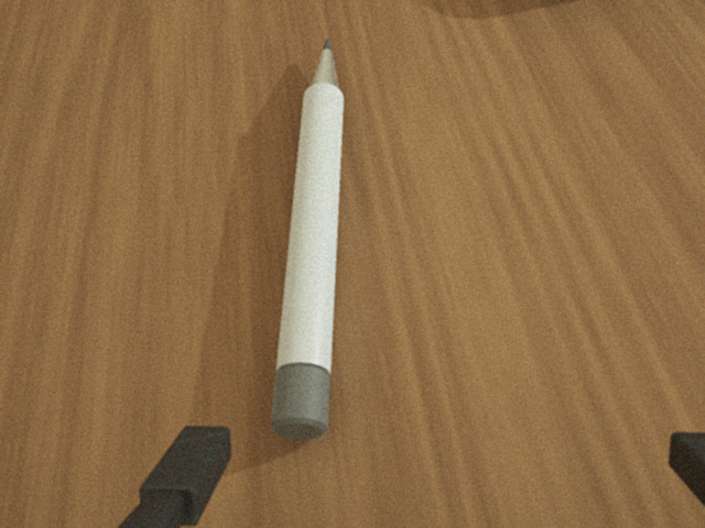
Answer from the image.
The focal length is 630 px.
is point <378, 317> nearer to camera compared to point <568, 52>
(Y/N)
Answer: Y
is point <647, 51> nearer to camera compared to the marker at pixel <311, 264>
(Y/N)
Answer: N
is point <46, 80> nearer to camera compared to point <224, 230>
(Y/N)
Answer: N
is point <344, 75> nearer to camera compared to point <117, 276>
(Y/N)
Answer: N
